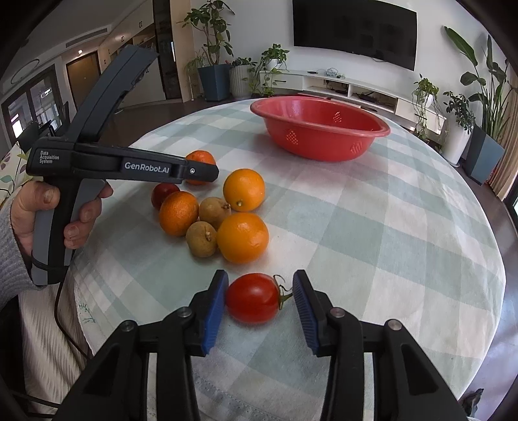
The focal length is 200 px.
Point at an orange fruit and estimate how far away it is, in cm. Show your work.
Location: (243, 237)
Endpoints: (220, 249), (265, 225)
Size in the image = sqrt((265 - 220)**2 + (249 - 225)**2) = 51 px
Real size ~ 3.5 cm
Depth = focal length * real size / size in the image = 200 * 3.5 / 51 = 13.7 cm
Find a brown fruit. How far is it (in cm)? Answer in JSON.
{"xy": [214, 209], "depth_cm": 15.5}
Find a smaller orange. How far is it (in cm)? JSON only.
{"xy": [206, 157], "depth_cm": 19.9}
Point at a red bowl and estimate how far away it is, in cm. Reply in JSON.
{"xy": [317, 129], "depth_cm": 17.3}
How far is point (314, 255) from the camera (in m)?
0.151
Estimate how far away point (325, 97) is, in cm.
175.1
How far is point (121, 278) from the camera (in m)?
0.132
